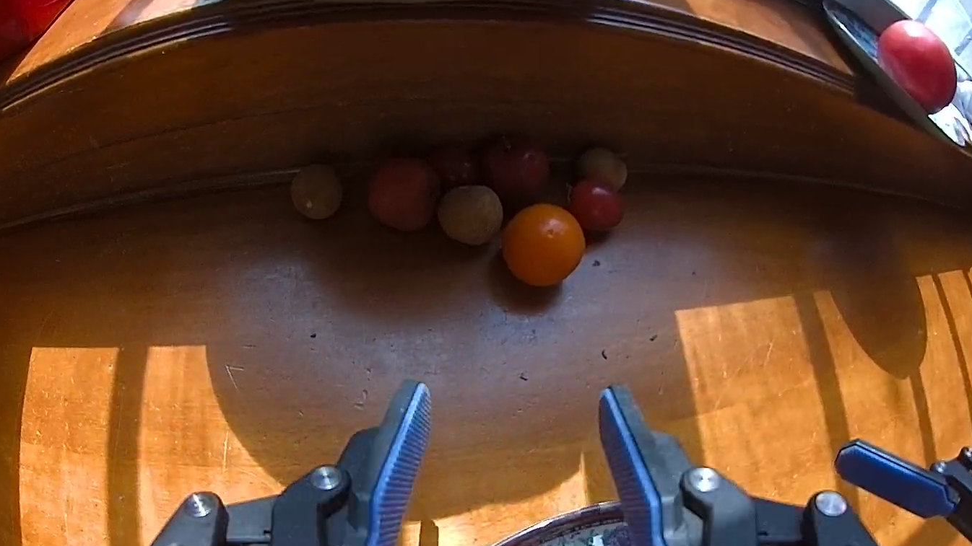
**What's the camera depth reading for the orange at (x=543, y=241) (inches)?**
about 6.7 in

**0.7 in of clearance, enough for the orange at (x=543, y=241)? (Y/N)**
N

